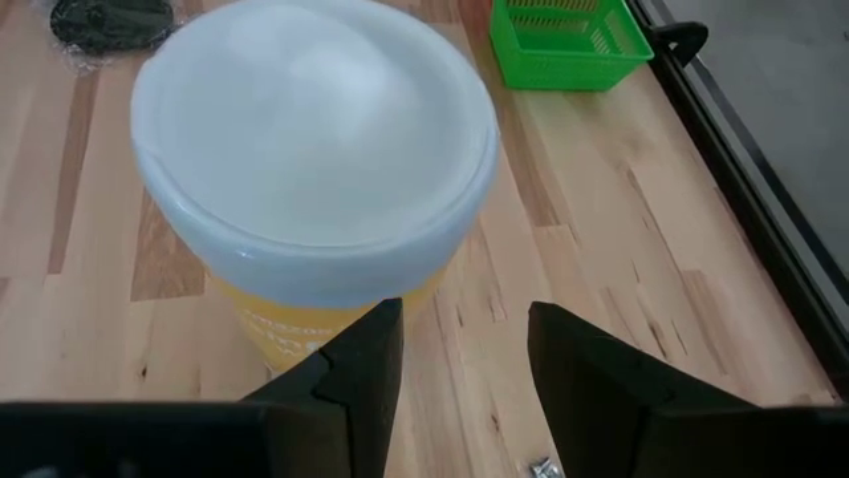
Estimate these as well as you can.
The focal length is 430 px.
Find the gripper displacement, left-right and up-down in the camera view, that aligns it with the white round cup.
[A] left 41mm, then down 35mm
[B] right 41mm, then down 35mm
[C] right 41mm, then up 35mm
[D] left 41mm, then up 35mm
D
What's the forward offset of the white round cup from the fingertips along the tool axis?
[A] 5mm
[B] 23mm
[C] 11mm
[D] 2mm
B
